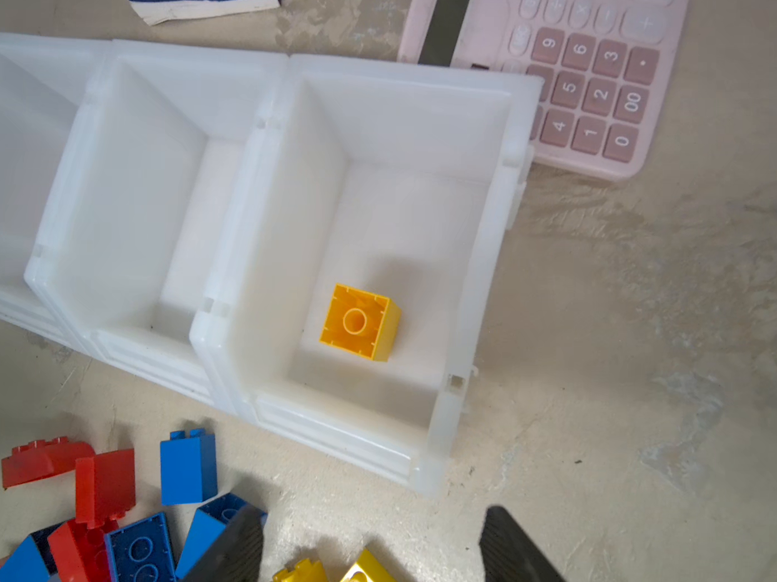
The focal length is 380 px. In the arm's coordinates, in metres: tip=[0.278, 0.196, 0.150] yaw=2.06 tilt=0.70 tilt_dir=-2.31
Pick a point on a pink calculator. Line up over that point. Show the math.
Pink calculator: at (590, 78)
Going straight down, the gripper lands at: (419, 466)
Offset right in the image ≈ 0.098 m
Offset up in the image ≈ 0.194 m
Image right, in the arm's axes = (cos(yaw), sin(yaw)) = (cos(2.06), sin(2.06)) = (-0.470, 0.883)
Image up, in the arm's axes = (-sin(yaw), cos(yaw)) = (-0.883, -0.470)
Move = offset right * image right + offset up * image up = 0.098 * (-0.470, 0.883) + 0.194 * (-0.883, -0.470) = (-0.217, -0.005) m
Target = tip + move = (0.278, 0.196) + (-0.217, -0.005) = (0.061, 0.191) m
Distance to move = sqrt((-0.217)^2 + (-0.005)^2) = 0.217 m
Lined up before the move (within 0.02 m)? 0.217 >= 0.02, so no
